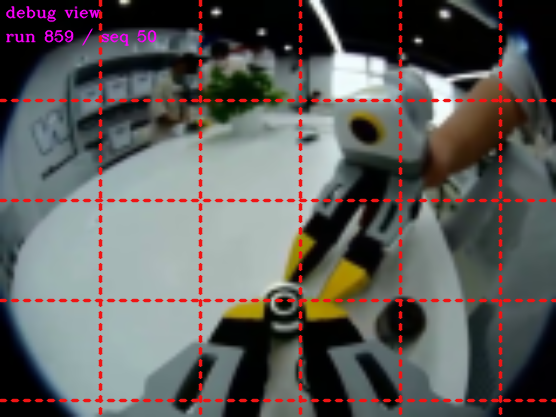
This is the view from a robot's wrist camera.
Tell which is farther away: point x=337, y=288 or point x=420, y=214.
point x=420, y=214
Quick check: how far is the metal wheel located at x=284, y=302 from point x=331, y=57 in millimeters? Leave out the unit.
4956
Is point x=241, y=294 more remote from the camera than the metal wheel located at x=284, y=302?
yes
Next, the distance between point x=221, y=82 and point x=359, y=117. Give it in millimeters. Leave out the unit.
734
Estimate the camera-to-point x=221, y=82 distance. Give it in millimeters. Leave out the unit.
587
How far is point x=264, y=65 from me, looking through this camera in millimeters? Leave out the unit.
3012
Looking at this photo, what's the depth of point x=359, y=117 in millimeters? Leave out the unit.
112
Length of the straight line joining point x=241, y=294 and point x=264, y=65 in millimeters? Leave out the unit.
4334
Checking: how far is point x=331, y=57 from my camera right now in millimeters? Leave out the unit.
3117
